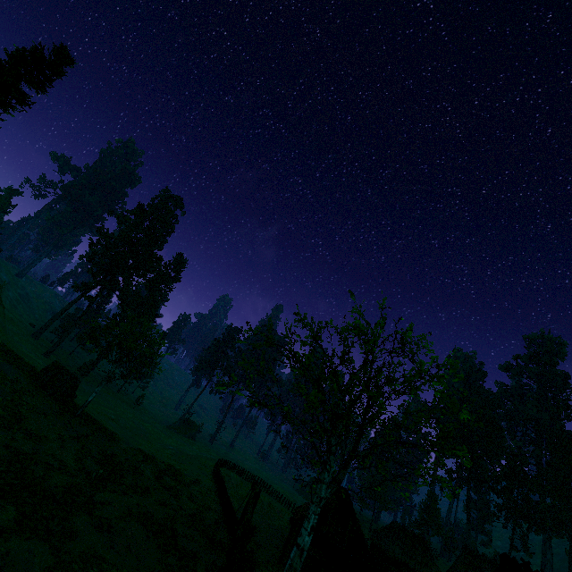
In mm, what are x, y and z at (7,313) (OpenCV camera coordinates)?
(-51957, 5087, 53375)

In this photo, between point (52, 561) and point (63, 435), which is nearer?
point (52, 561)

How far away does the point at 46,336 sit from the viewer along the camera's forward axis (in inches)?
2655

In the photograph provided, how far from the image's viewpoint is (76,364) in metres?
61.7

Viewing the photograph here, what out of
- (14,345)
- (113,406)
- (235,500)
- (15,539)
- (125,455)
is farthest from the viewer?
(113,406)

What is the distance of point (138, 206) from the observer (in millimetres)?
63656

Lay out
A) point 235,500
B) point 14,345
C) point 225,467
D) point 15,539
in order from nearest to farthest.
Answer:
point 15,539
point 14,345
point 235,500
point 225,467

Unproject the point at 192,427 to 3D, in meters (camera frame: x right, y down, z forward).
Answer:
(-21.43, 32.50, 65.62)

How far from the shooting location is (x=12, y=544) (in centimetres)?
1016

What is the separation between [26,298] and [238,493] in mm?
76192

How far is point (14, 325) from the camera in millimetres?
50906

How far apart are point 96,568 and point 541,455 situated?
8993cm

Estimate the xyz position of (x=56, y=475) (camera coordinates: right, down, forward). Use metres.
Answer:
(-12.72, 10.49, 15.88)

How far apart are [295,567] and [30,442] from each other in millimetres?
16646

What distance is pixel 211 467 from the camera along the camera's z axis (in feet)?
127

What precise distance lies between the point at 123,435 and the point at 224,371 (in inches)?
1696

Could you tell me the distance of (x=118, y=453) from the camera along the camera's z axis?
81.1 feet

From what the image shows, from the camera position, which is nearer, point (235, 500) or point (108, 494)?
point (108, 494)

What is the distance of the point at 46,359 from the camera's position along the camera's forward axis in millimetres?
45000

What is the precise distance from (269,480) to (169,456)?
3862 cm

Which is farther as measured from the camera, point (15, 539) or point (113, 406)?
point (113, 406)

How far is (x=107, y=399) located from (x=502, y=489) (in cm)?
7462

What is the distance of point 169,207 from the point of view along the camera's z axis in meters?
68.4
